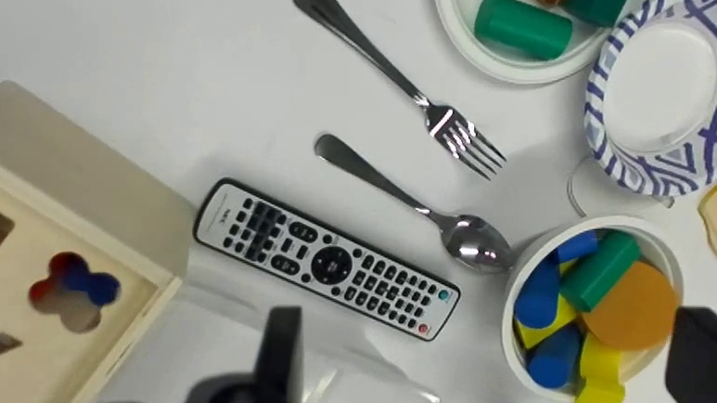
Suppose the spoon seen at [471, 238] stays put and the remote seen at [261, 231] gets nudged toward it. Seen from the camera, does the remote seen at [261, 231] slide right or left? right
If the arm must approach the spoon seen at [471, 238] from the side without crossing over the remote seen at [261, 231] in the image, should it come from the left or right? right
